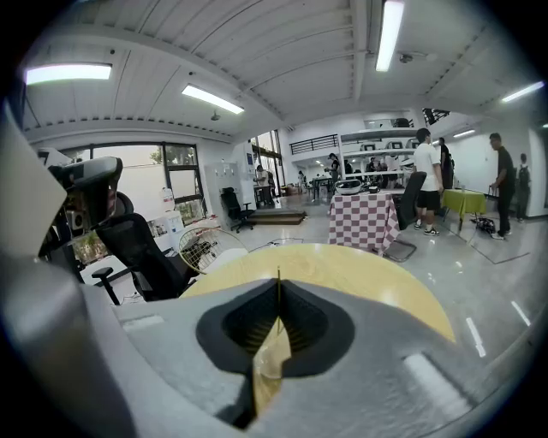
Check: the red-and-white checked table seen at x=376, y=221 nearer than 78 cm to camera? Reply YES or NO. NO.
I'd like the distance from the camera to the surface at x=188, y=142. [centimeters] 289.4 cm.
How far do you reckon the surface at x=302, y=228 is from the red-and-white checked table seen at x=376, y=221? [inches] 66.3 in.
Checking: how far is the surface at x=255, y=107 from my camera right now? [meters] 2.515 m.
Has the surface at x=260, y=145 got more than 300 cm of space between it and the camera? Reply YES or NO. YES.
